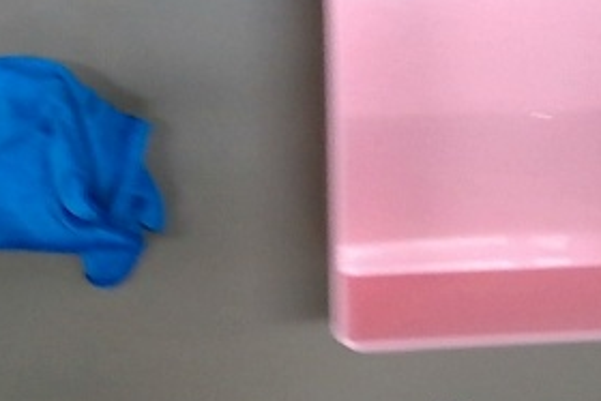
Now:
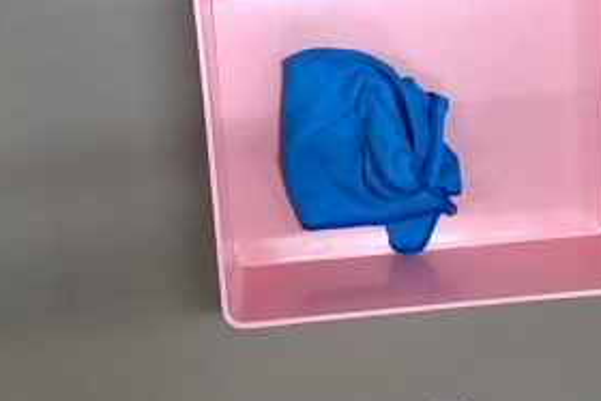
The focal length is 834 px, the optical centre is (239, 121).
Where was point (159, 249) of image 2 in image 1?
[257, 251]
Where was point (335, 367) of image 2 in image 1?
[435, 385]
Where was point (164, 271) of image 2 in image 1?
[260, 274]
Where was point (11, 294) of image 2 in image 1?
[94, 291]
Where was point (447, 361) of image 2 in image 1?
[555, 385]
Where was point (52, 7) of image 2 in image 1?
out of view
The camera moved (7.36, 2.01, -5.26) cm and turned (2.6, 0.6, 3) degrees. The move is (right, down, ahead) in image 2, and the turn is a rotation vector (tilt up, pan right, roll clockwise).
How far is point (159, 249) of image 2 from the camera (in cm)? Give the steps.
Same point in image 1: (257, 251)
Lens distortion: small
Without the rotation = (257, 251) rotated by (-2.6, -0.6, -3) degrees = (256, 289)
Parallax in x = 256 - 159 = 97 px
Pixels from centre = 256 - 239 = 17 px
Depth = (focal length × move right - pixels from centre × move ahead) / parallax = (834 × 7.36 - 17 × (-5.26)) / 97 = (6138.24 - (-89.42)) / 97 = 6227.66 / 97 = 64.2 cm
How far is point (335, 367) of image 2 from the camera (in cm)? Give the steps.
Same point in image 1: (435, 385)
Lens distortion: small
Without the rotation = (435, 385) rotated by (-2.6, -0.6, -3) degrees = (443, 416)
Parallax in x = 443 - 335 = 108 px
Pixels from centre = 443 - 239 = 204 px
Depth = (focal length × move right - pixels from centre × move ahead) / parallax = (834 × 7.36 - 204 × (-5.26)) / 108 = (6138.24 - (-1073.04)) / 108 = 7211.28 / 108 = 66.8 cm
